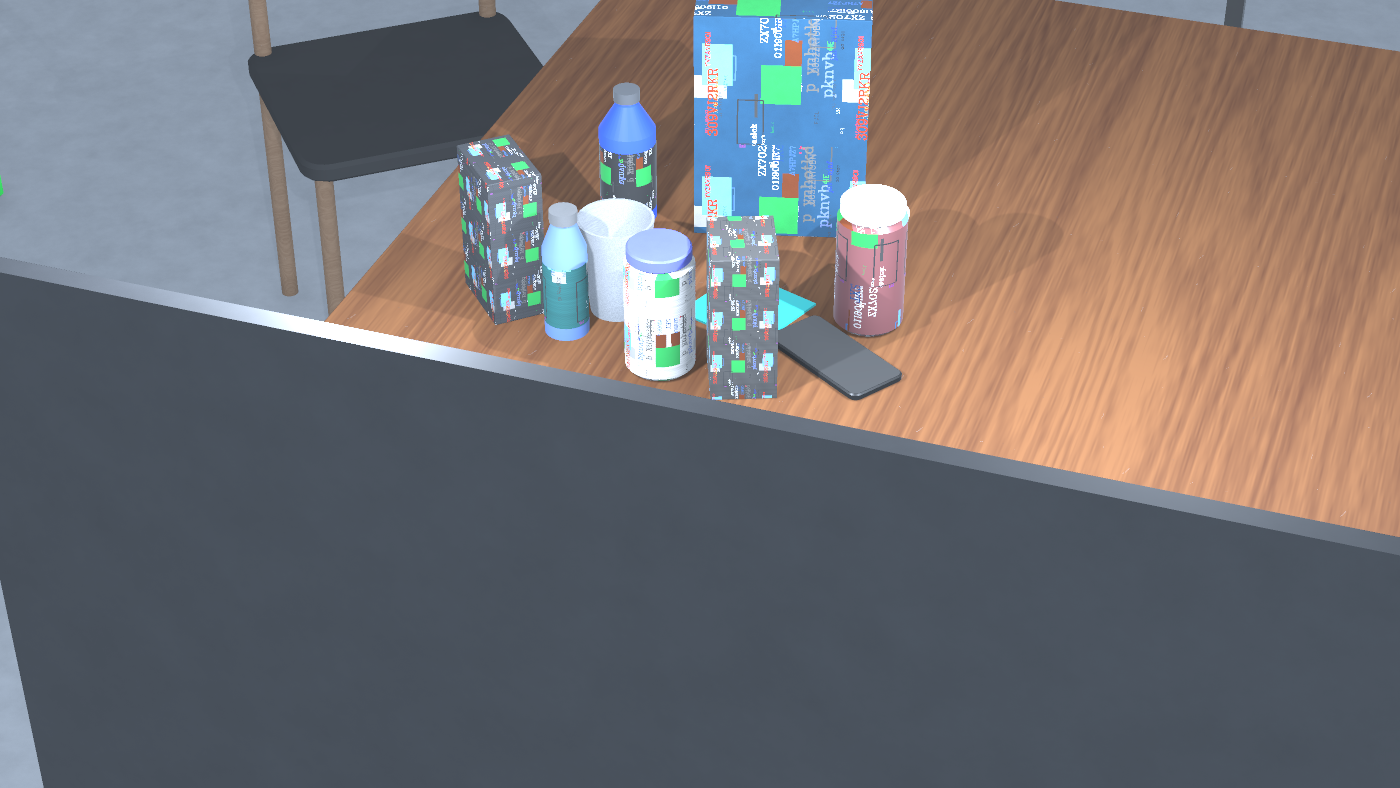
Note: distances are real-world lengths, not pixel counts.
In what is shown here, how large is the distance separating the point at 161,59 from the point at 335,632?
315.0 cm

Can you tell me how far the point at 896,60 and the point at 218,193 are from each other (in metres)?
1.788

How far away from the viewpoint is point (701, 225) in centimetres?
281.5

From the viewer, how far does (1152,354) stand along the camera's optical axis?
2.620m

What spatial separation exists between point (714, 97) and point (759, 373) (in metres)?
0.359

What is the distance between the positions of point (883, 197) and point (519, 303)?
0.407 meters

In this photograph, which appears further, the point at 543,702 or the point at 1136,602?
the point at 543,702

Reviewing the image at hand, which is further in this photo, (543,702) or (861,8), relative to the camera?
(861,8)

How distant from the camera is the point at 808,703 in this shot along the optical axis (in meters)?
1.923

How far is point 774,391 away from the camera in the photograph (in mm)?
2549

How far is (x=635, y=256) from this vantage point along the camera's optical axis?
8.212 ft

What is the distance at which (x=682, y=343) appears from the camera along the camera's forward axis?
2.556m

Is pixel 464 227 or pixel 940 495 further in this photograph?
pixel 464 227

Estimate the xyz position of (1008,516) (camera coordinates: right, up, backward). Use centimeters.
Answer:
(21.9, -8.7, -175.8)

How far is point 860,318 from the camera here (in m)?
2.630

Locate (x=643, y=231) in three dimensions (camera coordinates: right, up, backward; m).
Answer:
(-0.058, 0.167, -2.542)

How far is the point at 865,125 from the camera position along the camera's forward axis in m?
2.728

